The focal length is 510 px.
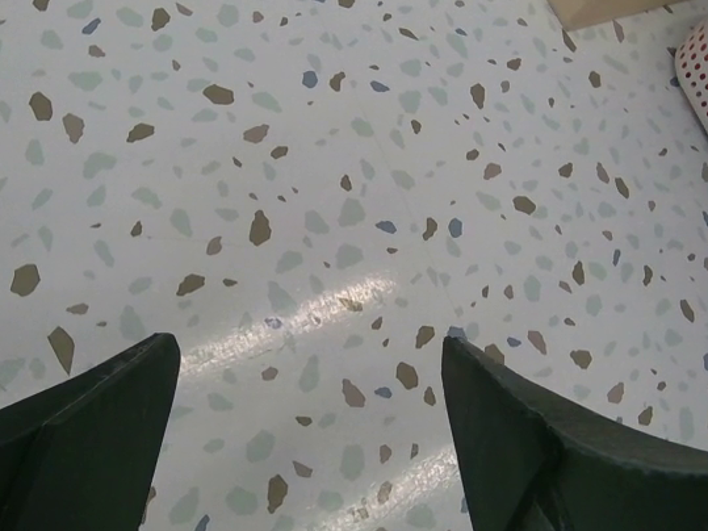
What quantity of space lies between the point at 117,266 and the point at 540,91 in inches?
15.03

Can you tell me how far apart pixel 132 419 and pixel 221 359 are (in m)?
0.200

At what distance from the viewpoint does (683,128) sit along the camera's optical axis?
51.4 centimetres

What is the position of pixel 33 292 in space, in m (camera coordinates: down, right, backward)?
(0.015, -0.182, -0.282)

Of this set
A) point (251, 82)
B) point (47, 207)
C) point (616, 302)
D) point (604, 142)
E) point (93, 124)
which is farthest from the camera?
point (604, 142)

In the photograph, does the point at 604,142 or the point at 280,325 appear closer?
the point at 280,325

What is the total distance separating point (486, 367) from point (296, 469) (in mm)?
223

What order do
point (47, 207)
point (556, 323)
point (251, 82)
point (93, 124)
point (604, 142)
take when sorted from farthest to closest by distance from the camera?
point (604, 142) > point (556, 323) > point (251, 82) > point (93, 124) > point (47, 207)

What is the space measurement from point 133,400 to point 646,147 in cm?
51.8

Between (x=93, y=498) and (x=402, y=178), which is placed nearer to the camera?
(x=93, y=498)

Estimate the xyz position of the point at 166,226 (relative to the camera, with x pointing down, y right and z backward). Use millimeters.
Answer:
(-24, -118, -317)

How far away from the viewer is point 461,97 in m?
0.428

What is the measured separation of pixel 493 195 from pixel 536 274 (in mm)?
70

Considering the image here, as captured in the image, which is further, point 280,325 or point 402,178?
point 402,178

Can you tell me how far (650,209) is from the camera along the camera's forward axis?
46.6 centimetres

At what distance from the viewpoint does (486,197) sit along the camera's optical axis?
0.408m

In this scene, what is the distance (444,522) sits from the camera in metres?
0.324

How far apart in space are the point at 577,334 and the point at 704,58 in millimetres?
312

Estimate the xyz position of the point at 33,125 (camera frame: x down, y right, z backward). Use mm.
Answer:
(-87, -198, -307)

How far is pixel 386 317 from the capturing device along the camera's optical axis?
0.350 metres

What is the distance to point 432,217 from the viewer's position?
0.385 metres

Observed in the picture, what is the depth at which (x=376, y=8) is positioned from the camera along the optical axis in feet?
1.394

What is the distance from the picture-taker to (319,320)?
13.14 inches
